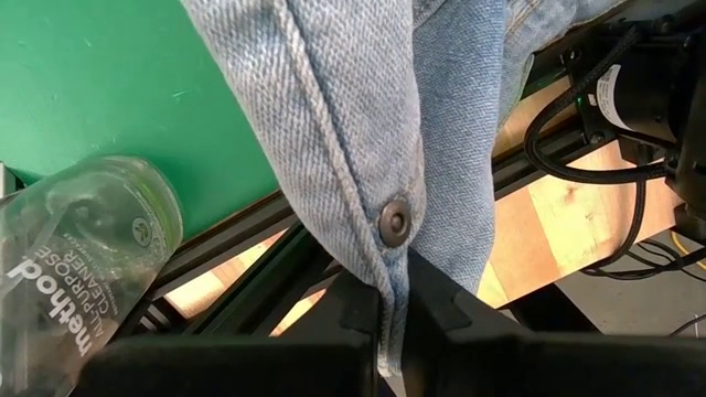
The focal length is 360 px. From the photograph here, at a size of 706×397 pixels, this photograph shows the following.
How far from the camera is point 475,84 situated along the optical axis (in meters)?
0.126

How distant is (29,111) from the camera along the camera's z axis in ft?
0.714

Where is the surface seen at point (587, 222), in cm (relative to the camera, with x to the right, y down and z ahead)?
(17.9, 1.7, 27.0)

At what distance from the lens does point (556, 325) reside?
1.318 feet

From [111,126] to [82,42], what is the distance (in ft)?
0.160

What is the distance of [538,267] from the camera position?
284 millimetres

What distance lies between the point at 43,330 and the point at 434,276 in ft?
0.482

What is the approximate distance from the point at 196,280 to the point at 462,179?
0.219 m

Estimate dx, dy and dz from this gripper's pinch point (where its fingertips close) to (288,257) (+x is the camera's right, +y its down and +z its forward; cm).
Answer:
(-3.7, 0.7, 4.6)

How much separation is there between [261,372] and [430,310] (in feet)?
0.132

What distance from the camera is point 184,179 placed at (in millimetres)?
241

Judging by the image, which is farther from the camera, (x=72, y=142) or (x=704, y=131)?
(x=72, y=142)

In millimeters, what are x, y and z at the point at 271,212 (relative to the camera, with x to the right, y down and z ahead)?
(-54, 9, 243)

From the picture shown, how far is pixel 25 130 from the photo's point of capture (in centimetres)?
22.2

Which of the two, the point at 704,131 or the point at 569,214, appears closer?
the point at 704,131

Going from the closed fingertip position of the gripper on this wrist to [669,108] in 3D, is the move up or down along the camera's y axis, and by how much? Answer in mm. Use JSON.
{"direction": "up", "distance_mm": 60}

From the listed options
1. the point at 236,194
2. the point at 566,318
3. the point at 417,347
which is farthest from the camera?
the point at 566,318

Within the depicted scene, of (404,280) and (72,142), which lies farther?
(72,142)

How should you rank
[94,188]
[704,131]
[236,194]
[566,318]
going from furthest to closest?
[566,318] > [236,194] > [94,188] > [704,131]

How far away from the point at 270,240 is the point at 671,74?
232 millimetres

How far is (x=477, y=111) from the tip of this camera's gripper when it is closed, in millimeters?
62

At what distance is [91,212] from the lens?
0.582 ft

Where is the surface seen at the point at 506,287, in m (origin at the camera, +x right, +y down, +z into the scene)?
(0.127, 0.072, 0.290)

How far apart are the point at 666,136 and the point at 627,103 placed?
0.091 feet

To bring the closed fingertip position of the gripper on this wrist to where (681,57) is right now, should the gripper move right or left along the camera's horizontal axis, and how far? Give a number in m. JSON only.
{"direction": "right", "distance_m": 0.128}

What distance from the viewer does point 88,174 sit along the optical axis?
0.651 feet

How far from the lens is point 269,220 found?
245mm
